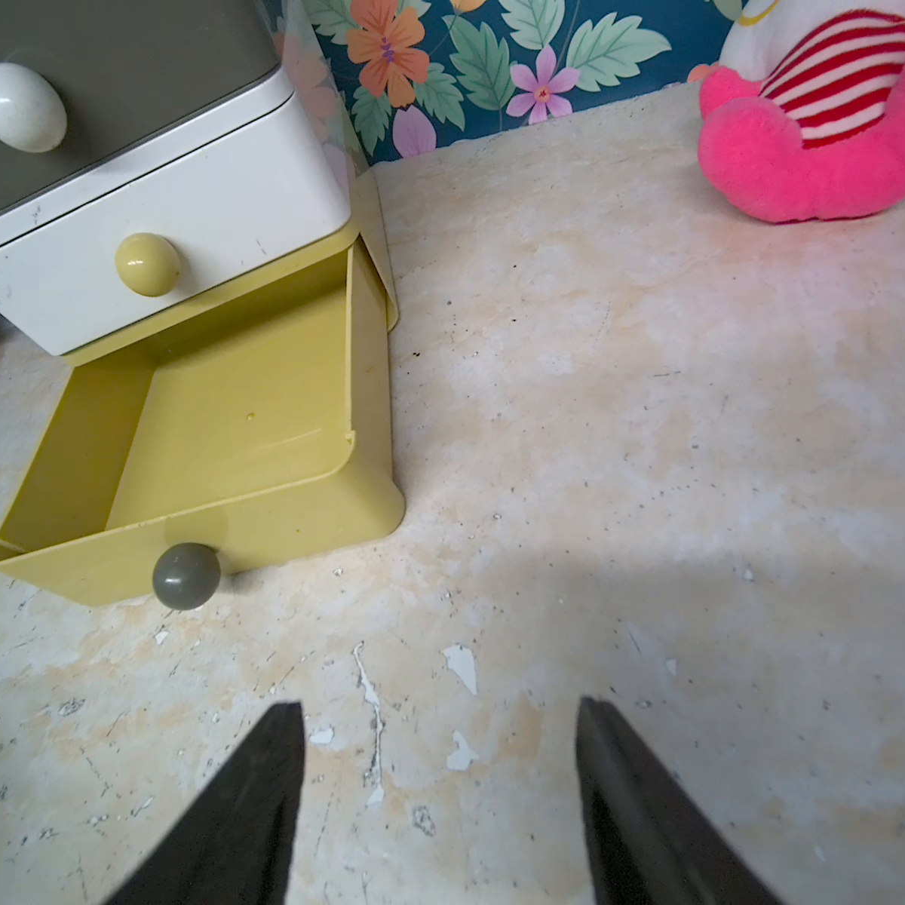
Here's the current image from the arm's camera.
1. Is the gray knob near (187, 570) left or right of the gripper, and by how much?
a. 0.11m left
b. 0.11m right
a. 0.11m left
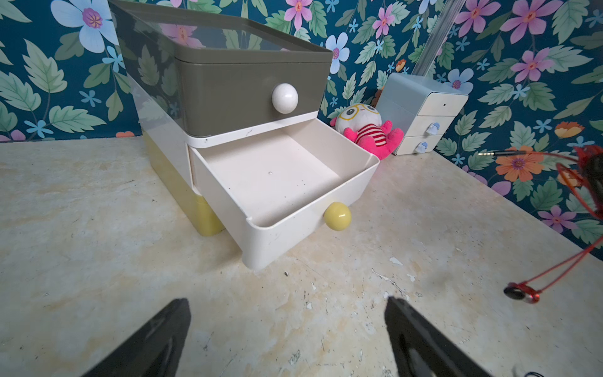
2. Is the round pale knob near (338, 215) left or right of the gripper, and by how much?
a. 0.05m left
b. 0.05m right
b. 0.05m right
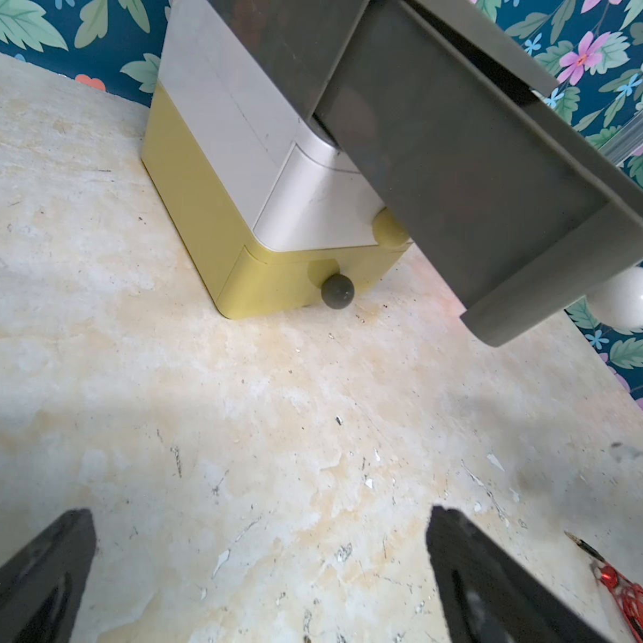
3. Is the round pale knob near (626, 302) left or right of the gripper, and by how much?
a. 0.17m left
b. 0.17m right
b. 0.17m right
